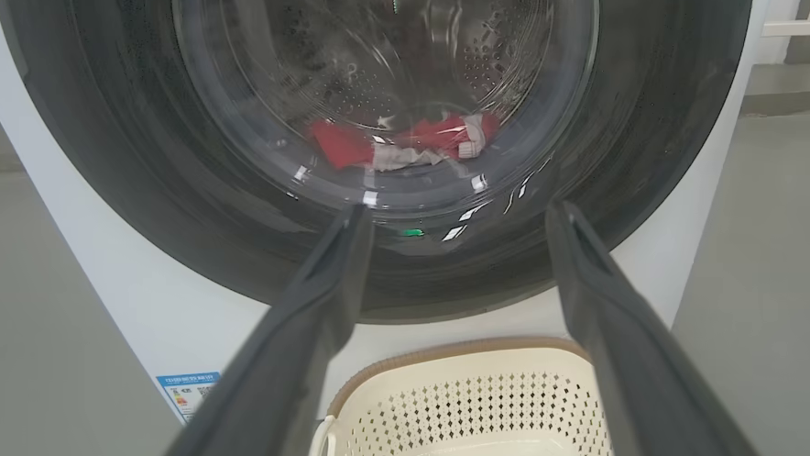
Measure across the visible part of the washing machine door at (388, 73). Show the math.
Actual size ~ 46.9 cm
Endpoints: (19, 73), (735, 73)
Size in the image = 735 - 19 = 716 px
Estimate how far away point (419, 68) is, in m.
0.41
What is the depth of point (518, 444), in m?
0.54
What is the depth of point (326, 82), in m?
0.40
